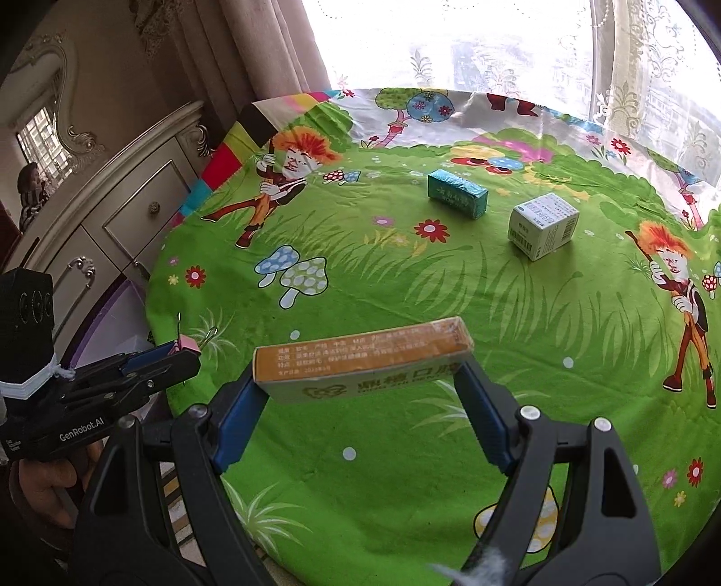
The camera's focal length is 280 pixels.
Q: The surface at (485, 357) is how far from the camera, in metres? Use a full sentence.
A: The estimated depth of the surface at (485, 357) from the camera is 0.190 metres.
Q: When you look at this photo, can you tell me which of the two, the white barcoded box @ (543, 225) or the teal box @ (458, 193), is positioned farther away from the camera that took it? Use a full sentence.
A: Comparing the teal box @ (458, 193) and the white barcoded box @ (543, 225), the more distant object is the teal box.
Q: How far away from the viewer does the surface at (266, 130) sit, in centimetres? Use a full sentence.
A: The distance between the lens and the surface at (266, 130) is 41.4 centimetres.
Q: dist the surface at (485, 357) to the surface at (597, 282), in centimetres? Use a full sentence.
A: Taking depth into account, the surface at (485, 357) and the surface at (597, 282) are 14.8 centimetres apart.
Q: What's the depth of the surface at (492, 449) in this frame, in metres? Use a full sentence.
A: Along the camera's viewing axis, the surface at (492, 449) is 0.067 metres out.
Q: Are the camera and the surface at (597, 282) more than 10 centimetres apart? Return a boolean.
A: True
